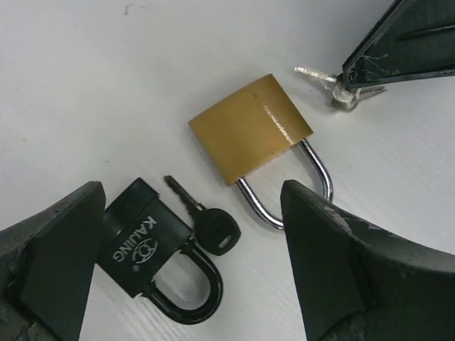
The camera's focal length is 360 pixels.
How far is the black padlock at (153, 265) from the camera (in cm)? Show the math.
Actual size ≈ 5.1 cm
Endpoints: (127, 292), (191, 229)
Size in pixels = √((191 - 127)² + (292 - 229)²) = 90 px
Depth = focal length × actual size / size in pixels = 360 × 5.1 / 90 = 20.4 cm
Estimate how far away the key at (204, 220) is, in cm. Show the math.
Actual size ≈ 6.3 cm
Endpoints: (164, 179), (232, 248)
Size in pixels = √((232 - 164)² + (248 - 179)²) = 97 px
Depth = focal length × actual size / size in pixels = 360 × 6.3 / 97 = 23.4 cm
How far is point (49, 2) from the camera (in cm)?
28.0
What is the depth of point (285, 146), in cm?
22.7
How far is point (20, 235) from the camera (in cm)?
8.9
